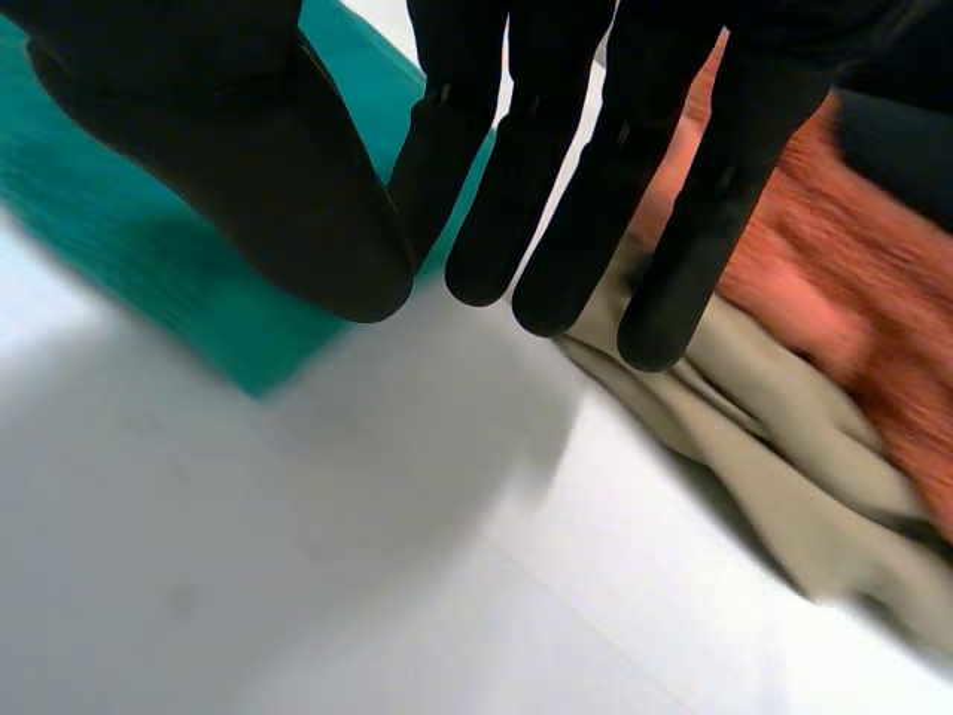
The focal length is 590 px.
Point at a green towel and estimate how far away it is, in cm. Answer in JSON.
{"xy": [107, 219], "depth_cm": 13.0}
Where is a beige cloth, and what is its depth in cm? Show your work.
Pixel: (742, 405)
Edge pixels: (738, 503), (845, 397)
Size in the image = √((845 − 738)² + (503 − 397)²) = 151 px
Actual size ≈ 4.6 cm
Distance from the camera = focal length × actual size ÷ size in the image = 590 × 4.6 ÷ 151 = 18.0 cm
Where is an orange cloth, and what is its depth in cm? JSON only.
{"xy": [839, 268], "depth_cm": 16.6}
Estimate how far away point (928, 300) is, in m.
0.16
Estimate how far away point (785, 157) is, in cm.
16.9
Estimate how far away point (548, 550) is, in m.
0.15
